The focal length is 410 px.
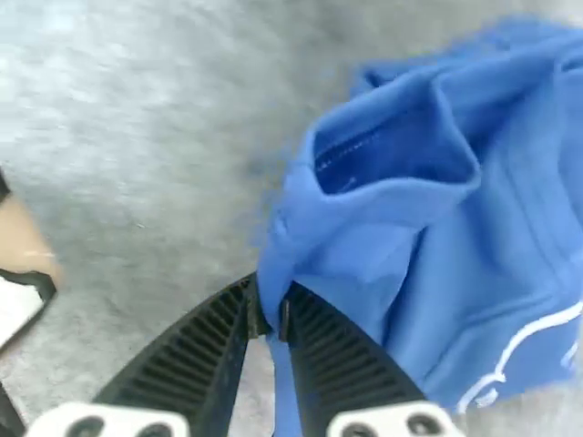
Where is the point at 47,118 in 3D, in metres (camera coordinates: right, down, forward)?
(-0.105, -0.042, 0.171)

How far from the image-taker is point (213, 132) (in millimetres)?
177

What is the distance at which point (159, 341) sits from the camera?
0.10 meters

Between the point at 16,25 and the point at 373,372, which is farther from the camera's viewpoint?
the point at 16,25

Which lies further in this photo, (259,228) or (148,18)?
(259,228)

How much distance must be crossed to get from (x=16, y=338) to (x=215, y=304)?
0.15 m

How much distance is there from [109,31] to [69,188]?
0.07m

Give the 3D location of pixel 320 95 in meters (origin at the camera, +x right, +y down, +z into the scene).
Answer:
(0.009, -0.052, 0.174)

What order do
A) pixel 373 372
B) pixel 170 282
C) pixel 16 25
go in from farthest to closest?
pixel 170 282, pixel 16 25, pixel 373 372

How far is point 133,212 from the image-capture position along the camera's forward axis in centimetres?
18.8

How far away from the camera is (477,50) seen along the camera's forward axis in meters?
0.17

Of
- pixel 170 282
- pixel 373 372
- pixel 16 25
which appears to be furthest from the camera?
pixel 170 282

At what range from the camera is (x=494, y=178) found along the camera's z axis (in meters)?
0.17

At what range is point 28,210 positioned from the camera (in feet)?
0.60

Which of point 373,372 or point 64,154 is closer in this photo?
point 373,372

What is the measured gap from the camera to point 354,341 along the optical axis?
10.1cm

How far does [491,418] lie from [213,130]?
0.723 feet

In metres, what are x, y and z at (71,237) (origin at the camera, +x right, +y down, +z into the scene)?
(-0.105, 0.008, 0.190)

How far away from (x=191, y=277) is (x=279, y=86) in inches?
3.88

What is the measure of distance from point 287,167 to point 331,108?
3.2cm

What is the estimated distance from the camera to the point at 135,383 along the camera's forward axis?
84 mm

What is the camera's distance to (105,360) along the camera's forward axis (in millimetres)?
213

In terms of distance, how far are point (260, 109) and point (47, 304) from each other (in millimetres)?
140
